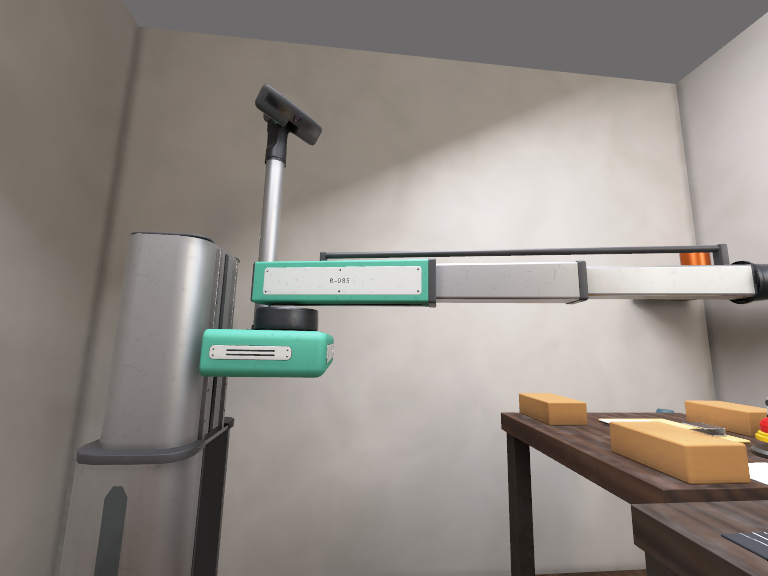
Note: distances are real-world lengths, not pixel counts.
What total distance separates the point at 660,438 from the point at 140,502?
2.906 feet

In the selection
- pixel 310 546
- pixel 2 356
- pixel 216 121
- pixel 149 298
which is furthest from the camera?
pixel 216 121

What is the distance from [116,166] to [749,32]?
2903mm

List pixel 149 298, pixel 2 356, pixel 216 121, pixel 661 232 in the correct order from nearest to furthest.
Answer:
1. pixel 149 298
2. pixel 2 356
3. pixel 216 121
4. pixel 661 232

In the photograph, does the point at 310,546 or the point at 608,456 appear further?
the point at 310,546

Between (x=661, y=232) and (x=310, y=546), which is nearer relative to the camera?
(x=310, y=546)

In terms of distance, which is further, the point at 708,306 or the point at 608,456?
the point at 708,306

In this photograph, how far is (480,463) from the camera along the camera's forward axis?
1.45 metres

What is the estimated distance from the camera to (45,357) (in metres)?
1.17

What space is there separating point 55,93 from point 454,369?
1817 millimetres

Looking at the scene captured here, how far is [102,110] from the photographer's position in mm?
1385

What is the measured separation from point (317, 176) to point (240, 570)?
1.65 m

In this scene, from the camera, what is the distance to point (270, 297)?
743 millimetres

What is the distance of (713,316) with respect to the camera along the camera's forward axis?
1635mm

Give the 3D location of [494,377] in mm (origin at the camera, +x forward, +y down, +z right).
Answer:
(1515, 403, 497)

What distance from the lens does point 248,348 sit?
0.63 m

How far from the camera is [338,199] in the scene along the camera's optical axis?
5.143 feet

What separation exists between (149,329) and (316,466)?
3.311ft

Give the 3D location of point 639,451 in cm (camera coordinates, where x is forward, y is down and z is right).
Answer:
(61.1, 29.7, 46.4)

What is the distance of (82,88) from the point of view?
1.28m

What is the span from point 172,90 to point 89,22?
1.064ft

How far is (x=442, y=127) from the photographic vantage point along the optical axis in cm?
168.1

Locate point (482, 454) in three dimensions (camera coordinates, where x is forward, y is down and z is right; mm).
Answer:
(1459, 721, 427)
